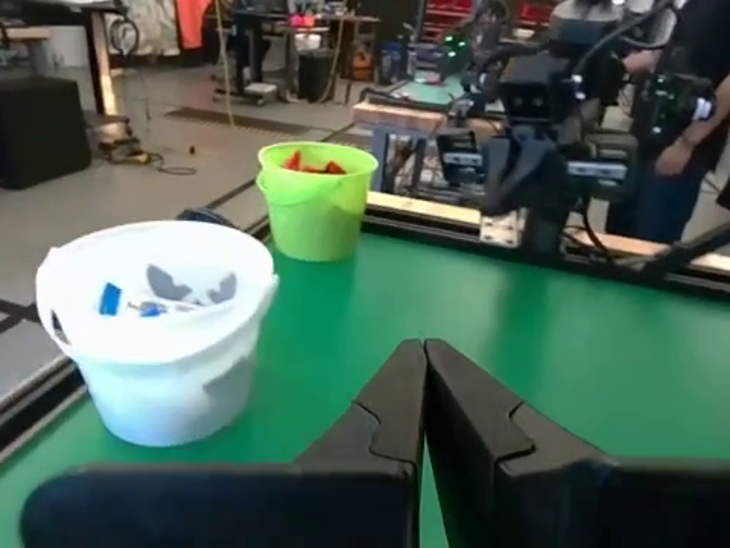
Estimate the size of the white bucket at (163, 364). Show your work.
True span ≈ 17.1 cm
Endpoints: (155, 223), (155, 445)
Apparent span = 445 - 223 = 222 px
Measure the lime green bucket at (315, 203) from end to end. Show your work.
True span ≈ 12.1 cm
Endpoints: (265, 198), (365, 204)
Apparent span = sqrt((365 - 265)^2 + (204 - 198)^2) = 100 px
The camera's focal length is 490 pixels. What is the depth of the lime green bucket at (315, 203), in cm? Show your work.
Distance from the camera = focal length * true span / apparent span = 490 * 12.1 / 100 = 59.3 cm
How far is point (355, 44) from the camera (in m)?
5.118
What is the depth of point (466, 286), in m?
0.595
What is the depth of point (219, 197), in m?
3.116
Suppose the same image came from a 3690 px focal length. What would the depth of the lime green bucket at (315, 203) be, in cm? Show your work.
Distance from the camera = focal length * true span / apparent span = 3690 * 12.1 / 100 = 446.5 cm
